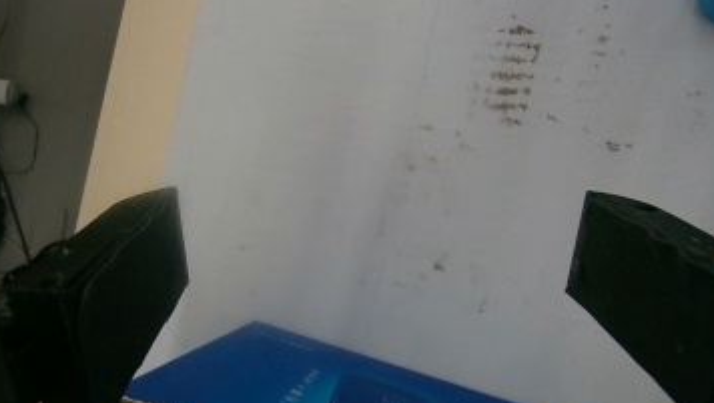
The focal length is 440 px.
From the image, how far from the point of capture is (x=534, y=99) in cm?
31.4

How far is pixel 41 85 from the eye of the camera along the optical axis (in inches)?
46.89

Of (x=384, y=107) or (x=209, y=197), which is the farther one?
(x=209, y=197)

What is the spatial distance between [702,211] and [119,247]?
0.35 meters

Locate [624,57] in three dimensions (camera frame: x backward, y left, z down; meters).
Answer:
(-0.304, -0.182, -0.099)

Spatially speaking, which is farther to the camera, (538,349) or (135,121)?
(135,121)

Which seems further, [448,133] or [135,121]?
[135,121]

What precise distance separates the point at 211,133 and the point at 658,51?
1.095 ft

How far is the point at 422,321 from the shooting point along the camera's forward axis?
0.33 meters

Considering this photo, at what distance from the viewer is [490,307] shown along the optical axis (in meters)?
0.32

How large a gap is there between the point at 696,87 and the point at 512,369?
226 millimetres

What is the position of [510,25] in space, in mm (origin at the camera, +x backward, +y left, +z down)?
(-318, -110, -128)

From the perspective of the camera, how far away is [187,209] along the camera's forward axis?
1.192 feet

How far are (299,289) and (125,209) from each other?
270mm

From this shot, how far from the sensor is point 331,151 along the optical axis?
0.34 metres

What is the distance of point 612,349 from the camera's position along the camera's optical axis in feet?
0.99

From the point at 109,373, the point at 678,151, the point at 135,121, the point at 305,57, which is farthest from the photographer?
the point at 135,121

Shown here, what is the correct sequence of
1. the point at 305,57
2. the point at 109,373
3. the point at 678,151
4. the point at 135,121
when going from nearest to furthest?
the point at 109,373
the point at 678,151
the point at 305,57
the point at 135,121

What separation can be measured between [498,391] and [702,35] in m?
0.28

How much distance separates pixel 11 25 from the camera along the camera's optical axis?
121.4 centimetres

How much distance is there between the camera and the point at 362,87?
1.106 ft

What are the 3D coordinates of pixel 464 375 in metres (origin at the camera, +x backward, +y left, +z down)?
(-0.319, -0.076, 0.125)

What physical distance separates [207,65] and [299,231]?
16.3cm
